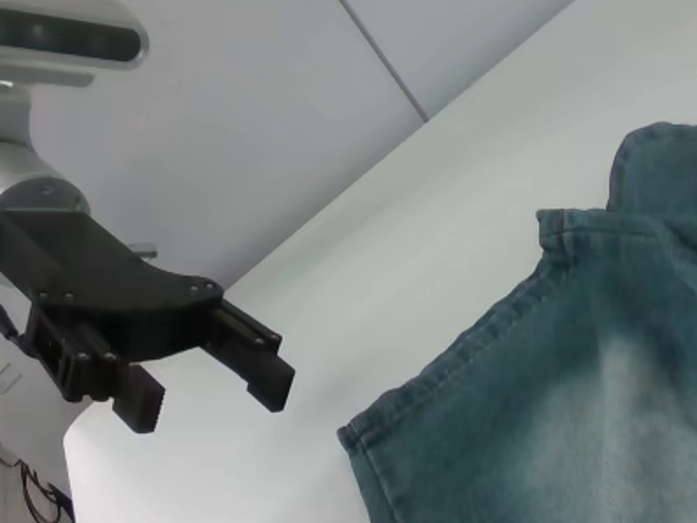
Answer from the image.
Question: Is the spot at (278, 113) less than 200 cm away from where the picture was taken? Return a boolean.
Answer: True

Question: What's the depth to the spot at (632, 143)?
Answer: Depth: 53 cm.

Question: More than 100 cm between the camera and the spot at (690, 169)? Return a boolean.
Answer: False

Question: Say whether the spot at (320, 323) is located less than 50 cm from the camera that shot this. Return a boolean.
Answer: False

